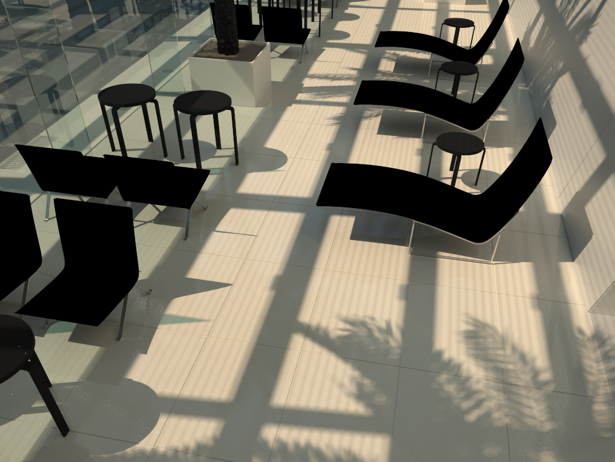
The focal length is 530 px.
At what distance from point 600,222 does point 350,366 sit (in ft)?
9.55

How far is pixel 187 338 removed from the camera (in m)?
4.41

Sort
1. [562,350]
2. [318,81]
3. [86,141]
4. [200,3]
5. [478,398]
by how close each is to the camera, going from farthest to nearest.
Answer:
[200,3]
[318,81]
[86,141]
[562,350]
[478,398]

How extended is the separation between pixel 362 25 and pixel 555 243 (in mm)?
8265

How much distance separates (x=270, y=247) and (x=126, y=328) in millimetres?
1704

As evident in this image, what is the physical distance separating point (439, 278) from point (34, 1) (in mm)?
4774

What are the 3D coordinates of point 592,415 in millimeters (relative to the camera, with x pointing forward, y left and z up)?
(3789, -2144, -1364)

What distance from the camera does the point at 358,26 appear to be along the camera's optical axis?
12.4 m

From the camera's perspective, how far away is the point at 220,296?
4.87 m

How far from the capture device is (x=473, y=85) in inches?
375

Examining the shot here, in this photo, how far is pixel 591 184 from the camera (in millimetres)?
5695

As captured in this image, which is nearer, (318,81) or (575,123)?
(575,123)

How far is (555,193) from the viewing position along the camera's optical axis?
6.54 m

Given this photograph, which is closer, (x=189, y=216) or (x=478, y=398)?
(x=478, y=398)

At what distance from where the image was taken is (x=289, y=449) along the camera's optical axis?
3.50 metres

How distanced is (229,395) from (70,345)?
1.48m

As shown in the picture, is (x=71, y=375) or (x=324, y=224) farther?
(x=324, y=224)

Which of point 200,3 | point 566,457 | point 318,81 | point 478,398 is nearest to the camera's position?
point 566,457

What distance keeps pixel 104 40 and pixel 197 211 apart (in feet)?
9.84

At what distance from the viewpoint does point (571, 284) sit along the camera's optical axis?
201 inches

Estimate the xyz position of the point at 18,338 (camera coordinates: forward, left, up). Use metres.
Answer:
(3.32, 1.86, -0.68)

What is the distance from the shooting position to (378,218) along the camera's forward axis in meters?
6.03

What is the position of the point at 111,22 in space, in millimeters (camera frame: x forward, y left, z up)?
(7655, 2606, 2719)
